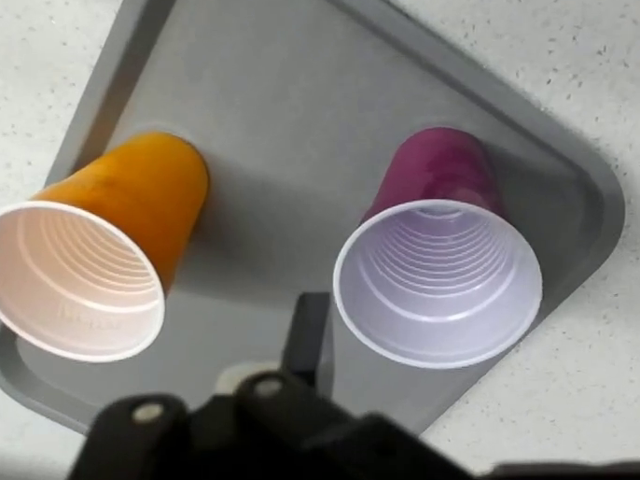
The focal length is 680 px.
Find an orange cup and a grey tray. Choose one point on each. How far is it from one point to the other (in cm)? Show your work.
Orange cup: at (80, 248), depth ≈ 37.3 cm
Grey tray: at (263, 59), depth ≈ 37.7 cm
Gap across the image ≈ 14.4 cm
Depth gap = 37.7 - 37.3 = 0.4 cm
Total distance = √(gap across the image² + depth gap²) = √(14.4² + 0.4²) = 14.4 cm
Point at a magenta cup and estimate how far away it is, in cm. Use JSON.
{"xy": [438, 278], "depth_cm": 36.6}
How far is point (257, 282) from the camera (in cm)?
46.0
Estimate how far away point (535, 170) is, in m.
0.398
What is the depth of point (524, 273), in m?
0.309
